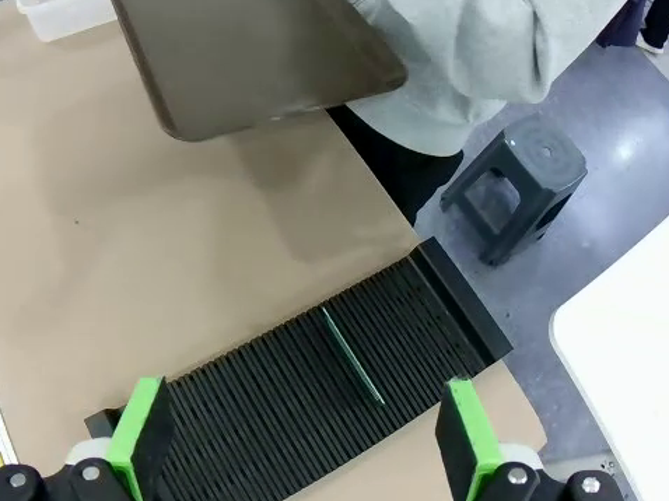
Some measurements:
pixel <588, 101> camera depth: 2.1 meters
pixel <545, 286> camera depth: 1.7 meters
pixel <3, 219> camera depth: 0.6 meters
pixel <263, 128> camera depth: 0.7 meters
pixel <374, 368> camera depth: 0.6 meters
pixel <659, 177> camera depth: 2.0 meters
